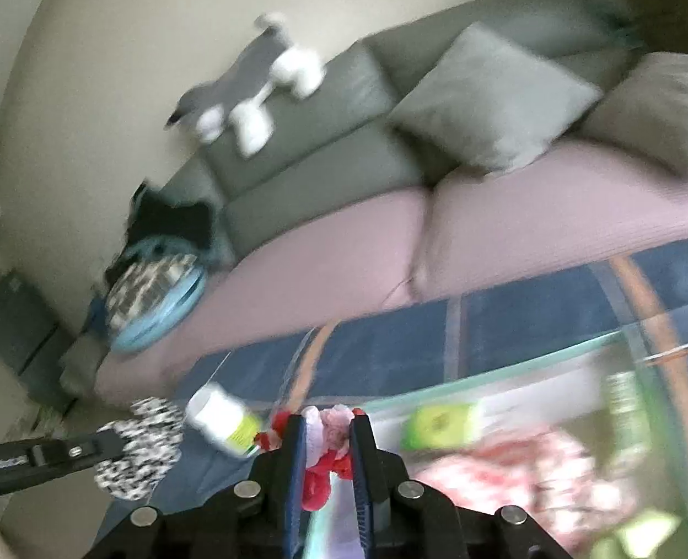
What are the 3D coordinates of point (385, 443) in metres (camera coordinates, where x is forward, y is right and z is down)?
(0.295, 0.042, 0.155)

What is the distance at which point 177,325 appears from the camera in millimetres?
1017

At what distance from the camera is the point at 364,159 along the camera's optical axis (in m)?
0.961

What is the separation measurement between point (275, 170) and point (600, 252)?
101.9 centimetres

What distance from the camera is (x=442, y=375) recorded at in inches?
12.96

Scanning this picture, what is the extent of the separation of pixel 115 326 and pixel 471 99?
4.096 feet

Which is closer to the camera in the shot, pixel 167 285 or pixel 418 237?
pixel 418 237

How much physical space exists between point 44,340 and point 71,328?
17.47 inches

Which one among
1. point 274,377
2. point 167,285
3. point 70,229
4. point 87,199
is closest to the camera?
point 274,377

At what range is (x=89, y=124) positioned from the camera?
142.1 cm

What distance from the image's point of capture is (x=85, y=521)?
1414mm

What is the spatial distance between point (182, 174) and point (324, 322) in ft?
3.865

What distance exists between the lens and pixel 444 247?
55.2cm

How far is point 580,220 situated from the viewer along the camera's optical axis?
1.322 feet

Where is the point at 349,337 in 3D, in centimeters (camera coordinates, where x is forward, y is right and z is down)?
(46.8, 0.7, 8.0)

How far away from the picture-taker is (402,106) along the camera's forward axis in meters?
0.804

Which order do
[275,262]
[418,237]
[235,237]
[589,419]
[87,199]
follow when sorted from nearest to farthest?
[589,419] → [418,237] → [275,262] → [235,237] → [87,199]

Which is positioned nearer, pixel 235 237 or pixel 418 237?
pixel 418 237

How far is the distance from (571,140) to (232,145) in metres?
1.092

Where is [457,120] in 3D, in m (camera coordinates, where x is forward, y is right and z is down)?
(0.675, 0.255, -0.365)

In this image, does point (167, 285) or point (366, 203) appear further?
point (167, 285)

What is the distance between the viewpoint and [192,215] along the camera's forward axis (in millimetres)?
1231

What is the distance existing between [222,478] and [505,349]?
36.9 cm
